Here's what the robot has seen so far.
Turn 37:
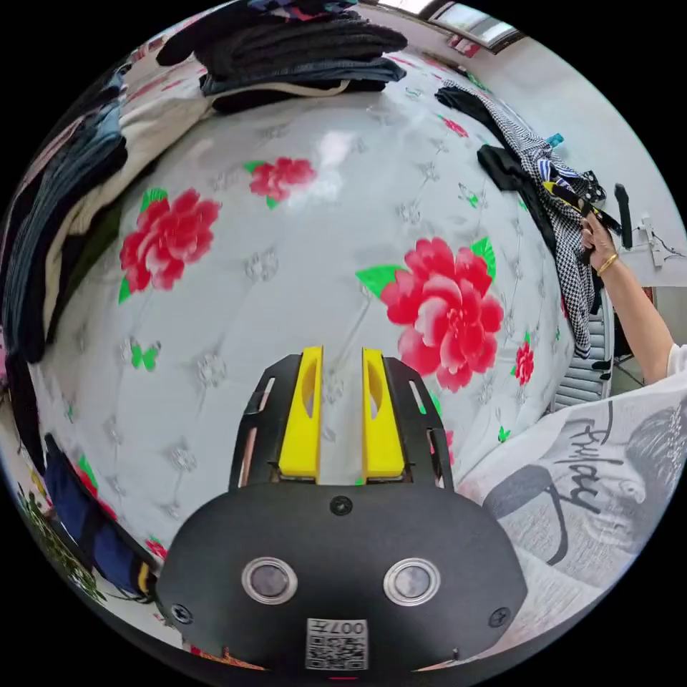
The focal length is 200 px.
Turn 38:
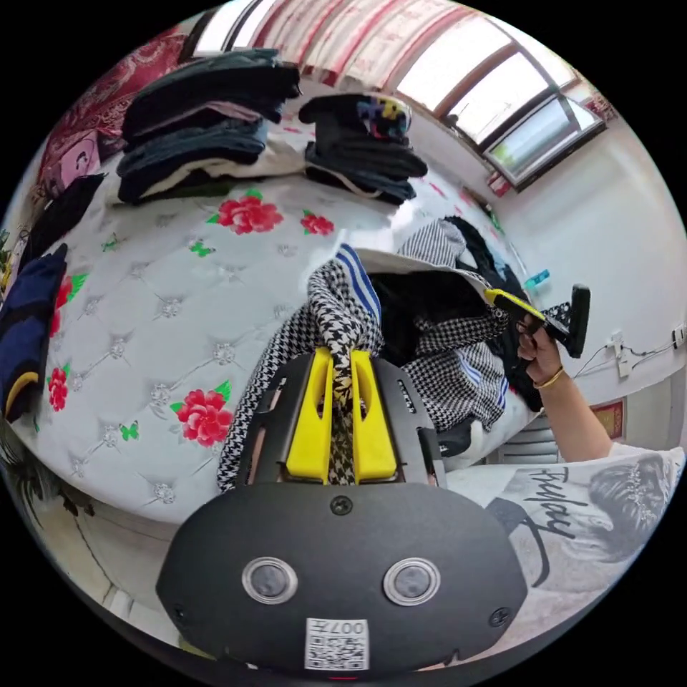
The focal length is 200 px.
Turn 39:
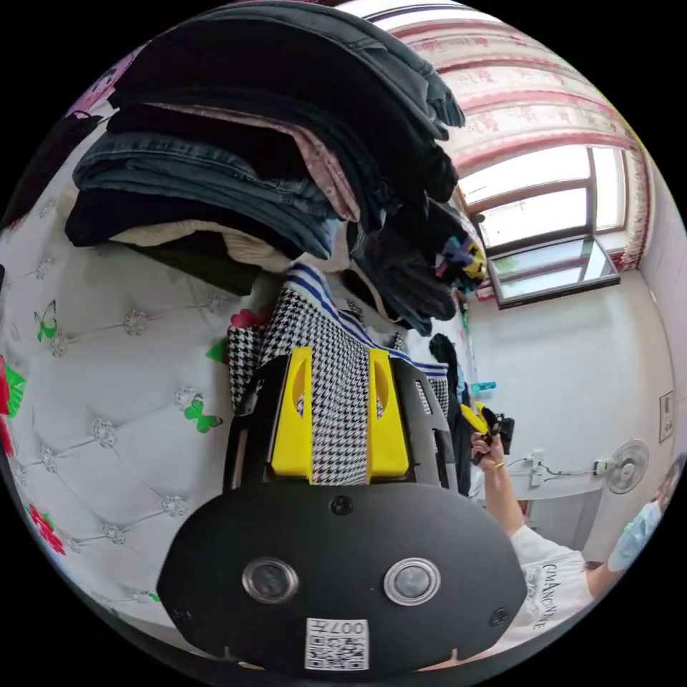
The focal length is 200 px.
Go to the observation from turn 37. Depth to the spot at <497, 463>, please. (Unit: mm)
249 millimetres

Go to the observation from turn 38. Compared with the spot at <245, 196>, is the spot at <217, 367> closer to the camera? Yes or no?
yes

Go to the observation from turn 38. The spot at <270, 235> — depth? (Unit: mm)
361 millimetres

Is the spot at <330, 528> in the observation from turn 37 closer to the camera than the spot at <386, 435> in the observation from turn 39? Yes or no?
yes

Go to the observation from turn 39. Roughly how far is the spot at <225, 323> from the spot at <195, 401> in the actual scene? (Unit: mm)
123 millimetres

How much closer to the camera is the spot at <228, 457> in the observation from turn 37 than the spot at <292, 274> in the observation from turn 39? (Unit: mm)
134 millimetres

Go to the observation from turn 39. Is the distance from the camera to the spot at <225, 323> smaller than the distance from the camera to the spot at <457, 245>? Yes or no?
yes

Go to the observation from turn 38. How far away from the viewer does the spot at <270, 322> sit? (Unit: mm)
317 millimetres

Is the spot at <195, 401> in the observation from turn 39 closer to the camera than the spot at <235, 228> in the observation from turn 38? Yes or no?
yes

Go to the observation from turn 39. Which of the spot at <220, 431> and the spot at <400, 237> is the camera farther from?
the spot at <400, 237>

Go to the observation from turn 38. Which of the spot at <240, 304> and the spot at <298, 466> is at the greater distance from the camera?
the spot at <240, 304>

